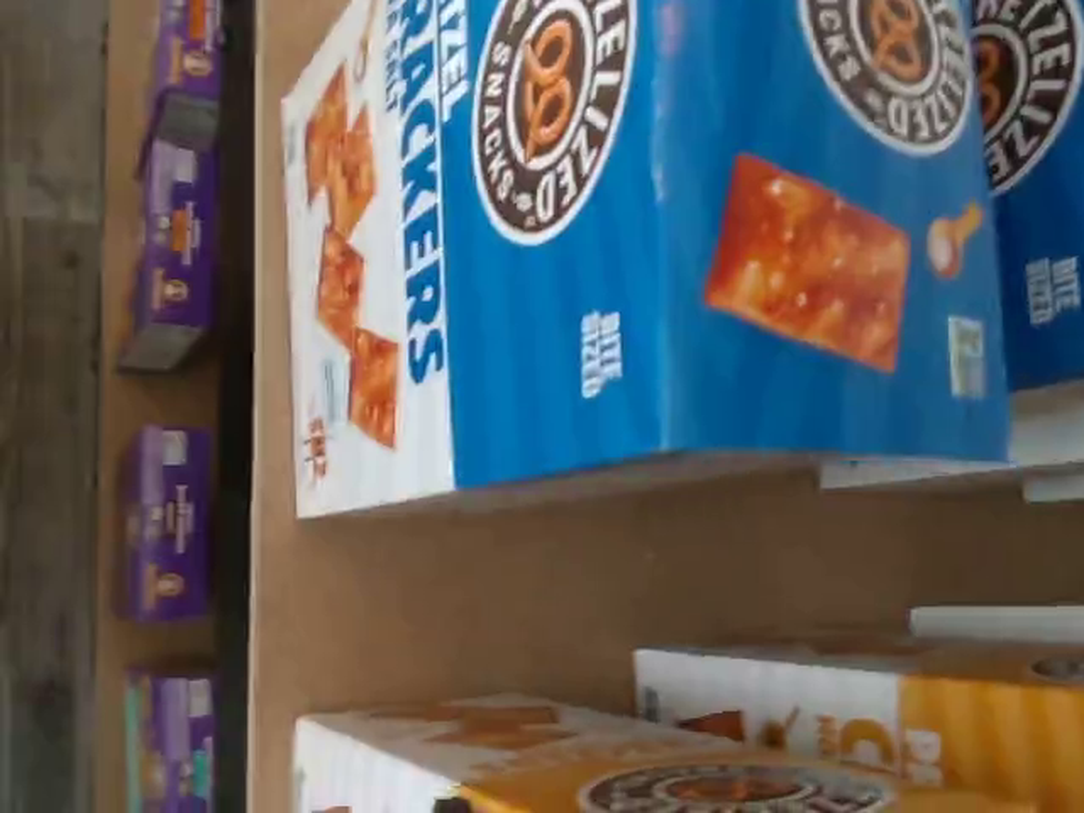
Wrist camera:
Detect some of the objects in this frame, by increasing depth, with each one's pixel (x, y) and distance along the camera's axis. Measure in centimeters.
- blue pretzel cracker box: [532, 239], 18.5 cm
- blue pretzel cracker box: [1028, 56], 22.6 cm
- yellow cracker box: [493, 754], 22.8 cm
- yellow cracker box: [1006, 720], 23.2 cm
- purple snack box: [170, 715], 71.7 cm
- purple snack box: [165, 488], 73.4 cm
- purple snack box: [173, 287], 75.9 cm
- purple snack box: [185, 88], 78.3 cm

